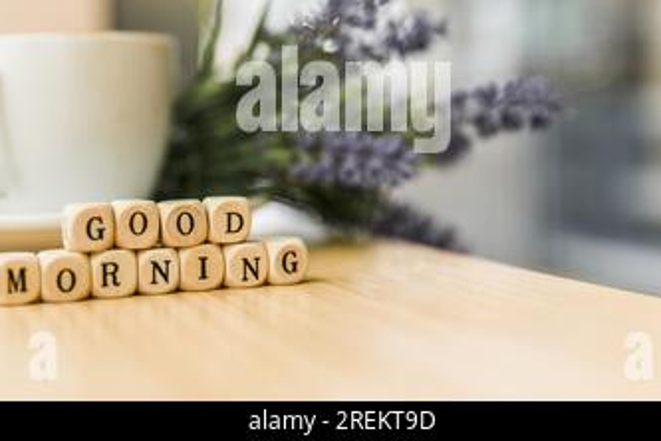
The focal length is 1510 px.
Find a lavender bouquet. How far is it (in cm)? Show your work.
Position in the image: (336, 155)
Edges: (173, 132), (554, 96)
Span in pixels = √((554 − 173)² + (132 − 96)²) = 383 px
True span ≈ 16.9 cm
Depth = focal length × true span ÷ span in pixels = 1510 × 16.9 ÷ 383 = 66.6 cm
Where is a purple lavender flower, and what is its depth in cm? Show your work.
Position in the image: (368, 18)
Edges: (290, 28), (439, 22)
Span in pixels = √((439 − 290)² + (28 − 22)²) = 149 px
True span ≈ 6.1 cm
Depth = focal length × true span ÷ span in pixels = 1510 × 6.1 ÷ 149 = 61.8 cm
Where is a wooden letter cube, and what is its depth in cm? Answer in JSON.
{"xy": [12, 279], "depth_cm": 53.6}
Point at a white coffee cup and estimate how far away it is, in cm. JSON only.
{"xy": [58, 116], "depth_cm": 62.6}
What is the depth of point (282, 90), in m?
0.663
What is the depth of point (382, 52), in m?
0.642
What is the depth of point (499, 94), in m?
0.667
